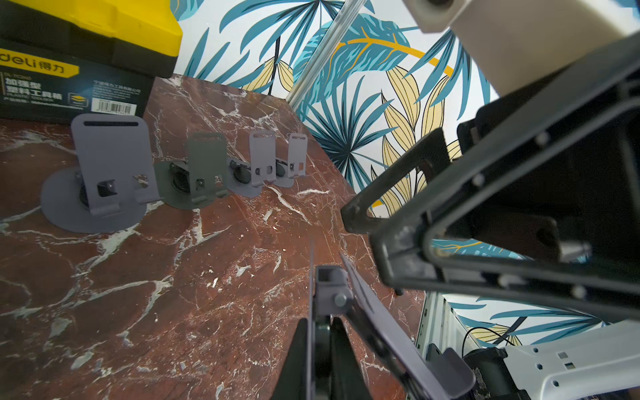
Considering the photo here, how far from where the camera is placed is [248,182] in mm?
413

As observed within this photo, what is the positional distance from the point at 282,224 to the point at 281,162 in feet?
0.44

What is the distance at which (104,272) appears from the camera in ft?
0.71

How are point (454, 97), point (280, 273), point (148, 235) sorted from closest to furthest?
point (148, 235)
point (280, 273)
point (454, 97)

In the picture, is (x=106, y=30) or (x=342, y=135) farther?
(x=342, y=135)

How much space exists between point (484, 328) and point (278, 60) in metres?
0.92

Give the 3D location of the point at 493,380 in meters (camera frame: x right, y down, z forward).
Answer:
(0.246, 0.239, 0.316)

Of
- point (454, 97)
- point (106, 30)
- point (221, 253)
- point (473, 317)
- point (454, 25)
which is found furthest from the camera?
point (473, 317)

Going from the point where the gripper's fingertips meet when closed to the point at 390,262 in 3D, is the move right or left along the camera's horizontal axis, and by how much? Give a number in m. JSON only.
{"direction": "right", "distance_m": 0.019}

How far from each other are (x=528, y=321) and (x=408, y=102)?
2.032 feet

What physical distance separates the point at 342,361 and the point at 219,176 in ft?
0.98

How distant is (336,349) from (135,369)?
225 mm

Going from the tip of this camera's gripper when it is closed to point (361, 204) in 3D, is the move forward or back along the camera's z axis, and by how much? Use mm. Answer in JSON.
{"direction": "forward", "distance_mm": 37}

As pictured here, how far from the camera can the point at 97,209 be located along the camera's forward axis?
0.678 ft

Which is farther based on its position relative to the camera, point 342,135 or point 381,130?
point 342,135

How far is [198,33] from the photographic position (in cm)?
45.8

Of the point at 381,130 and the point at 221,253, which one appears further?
the point at 381,130

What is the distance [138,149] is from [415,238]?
27.3cm

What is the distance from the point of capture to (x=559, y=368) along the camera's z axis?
0.923ft

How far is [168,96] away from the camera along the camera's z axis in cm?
40.9

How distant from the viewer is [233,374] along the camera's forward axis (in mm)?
237

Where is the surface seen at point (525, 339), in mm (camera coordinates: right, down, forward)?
(540, 343, 585)

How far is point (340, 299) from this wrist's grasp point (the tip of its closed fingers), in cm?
2.5

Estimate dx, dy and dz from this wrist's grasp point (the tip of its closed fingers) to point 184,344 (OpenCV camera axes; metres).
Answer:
(-0.136, 0.087, 0.131)

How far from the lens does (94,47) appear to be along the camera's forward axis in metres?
0.22

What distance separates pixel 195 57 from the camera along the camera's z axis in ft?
1.61

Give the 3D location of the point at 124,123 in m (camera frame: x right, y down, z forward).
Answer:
(-0.184, -0.067, 0.212)
